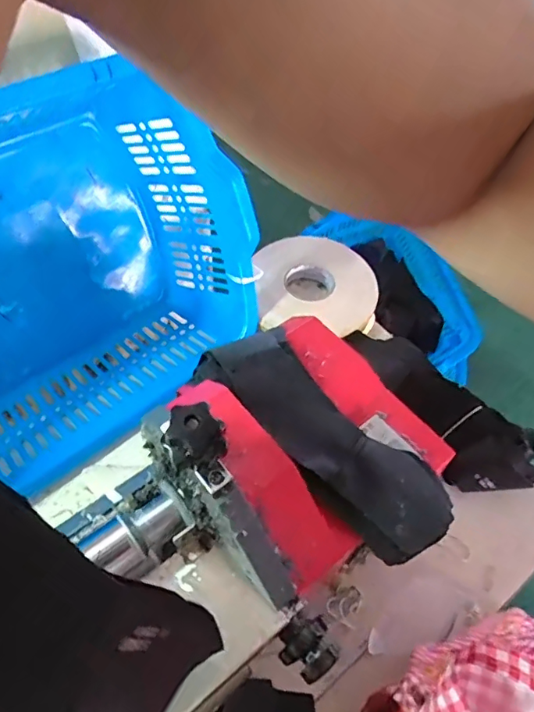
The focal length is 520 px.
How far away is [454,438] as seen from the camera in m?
0.64

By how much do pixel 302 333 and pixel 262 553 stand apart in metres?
0.24

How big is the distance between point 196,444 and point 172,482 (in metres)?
0.09

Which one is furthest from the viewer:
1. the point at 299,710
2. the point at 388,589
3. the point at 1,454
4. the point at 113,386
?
the point at 113,386

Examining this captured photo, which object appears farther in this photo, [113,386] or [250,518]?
[113,386]

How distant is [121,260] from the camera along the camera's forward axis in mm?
815

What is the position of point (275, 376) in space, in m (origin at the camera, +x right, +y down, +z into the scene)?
(0.009, 0.021, 0.518)

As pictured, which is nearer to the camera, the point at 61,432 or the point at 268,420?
the point at 268,420

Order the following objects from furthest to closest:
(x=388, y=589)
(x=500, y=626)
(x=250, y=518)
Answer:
(x=388, y=589), (x=500, y=626), (x=250, y=518)

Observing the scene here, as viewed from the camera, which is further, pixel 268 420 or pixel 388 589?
pixel 388 589

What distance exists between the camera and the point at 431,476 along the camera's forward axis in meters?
0.48

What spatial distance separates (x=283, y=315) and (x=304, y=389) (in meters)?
0.27

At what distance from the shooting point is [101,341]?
831 millimetres

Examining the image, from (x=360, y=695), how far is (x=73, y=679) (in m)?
0.43

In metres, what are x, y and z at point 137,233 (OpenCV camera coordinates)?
(-0.196, -0.185, 0.791)

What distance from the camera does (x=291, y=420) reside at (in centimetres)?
49.4

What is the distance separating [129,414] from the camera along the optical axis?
0.71 meters

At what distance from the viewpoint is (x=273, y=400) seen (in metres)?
0.50

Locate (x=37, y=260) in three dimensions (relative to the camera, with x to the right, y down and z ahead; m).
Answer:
(-0.326, -0.135, 0.740)

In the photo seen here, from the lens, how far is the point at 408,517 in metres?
0.46

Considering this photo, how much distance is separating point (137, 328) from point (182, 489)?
487mm

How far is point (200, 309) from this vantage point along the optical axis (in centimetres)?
82.4

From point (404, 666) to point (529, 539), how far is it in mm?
226
